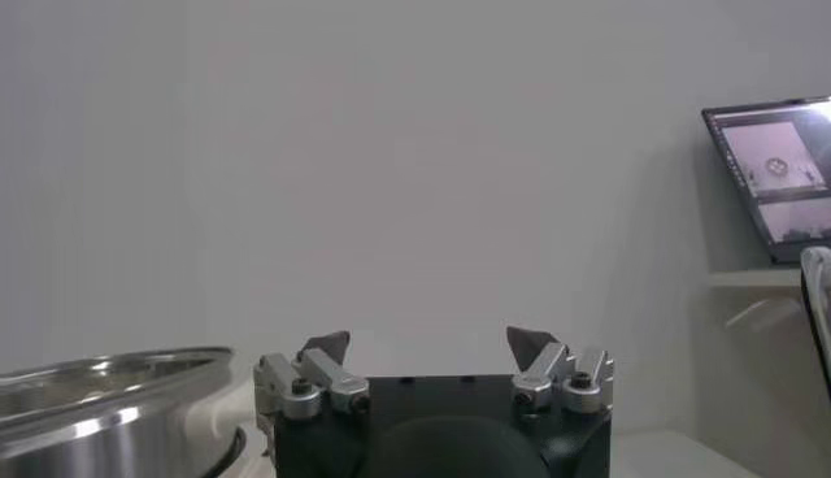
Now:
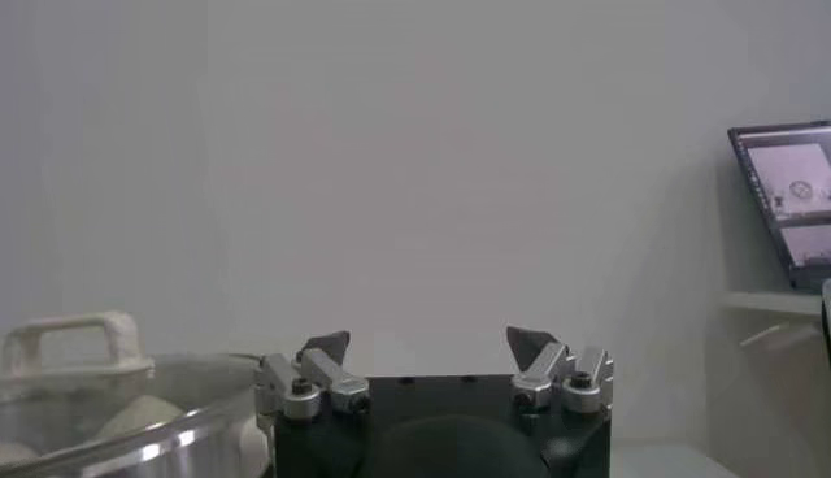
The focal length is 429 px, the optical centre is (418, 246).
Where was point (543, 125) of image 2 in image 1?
[518, 111]
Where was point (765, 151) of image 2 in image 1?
[739, 130]
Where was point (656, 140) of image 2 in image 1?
[631, 124]
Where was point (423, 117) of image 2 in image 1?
[397, 107]
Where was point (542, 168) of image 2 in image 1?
[518, 154]
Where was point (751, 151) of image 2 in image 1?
[725, 130]
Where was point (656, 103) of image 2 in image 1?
[630, 87]
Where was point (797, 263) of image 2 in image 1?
[776, 239]
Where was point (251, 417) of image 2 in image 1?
[204, 398]
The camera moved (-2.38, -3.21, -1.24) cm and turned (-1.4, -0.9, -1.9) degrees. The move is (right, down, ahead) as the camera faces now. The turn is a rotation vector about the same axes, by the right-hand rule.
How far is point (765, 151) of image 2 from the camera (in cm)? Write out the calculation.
Same point in image 1: (739, 130)
Lens distortion: small
Without the rotation = (739, 130) rotated by (1.4, 0.9, 1.9) degrees = (756, 128)
Parallax in y = 128 - 151 = -23 px
Pixels from centre = 128 - 246 = -118 px
Depth = (focal length * move down - pixels from centre * move ahead) / parallax = (429 * (-3.21) - (-118) * (-1.24)) / (-23) = (-1377.09 - 146.32) / (-23) = -1523.41 / (-23) = 66.2 cm
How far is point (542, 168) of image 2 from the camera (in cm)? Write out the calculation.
Same point in image 1: (518, 154)
Lens distortion: small
Without the rotation = (518, 154) rotated by (1.4, 0.9, 1.9) degrees = (529, 146)
Parallax in y = 146 - 168 = -22 px
Pixels from centre = 146 - 246 = -100 px
Depth = (focal length * move down - pixels from centre * move ahead) / parallax = (429 * (-3.21) - (-100) * (-1.24)) / (-22) = (-1377.09 - 124) / (-22) = -1501.09 / (-22) = 68.2 cm
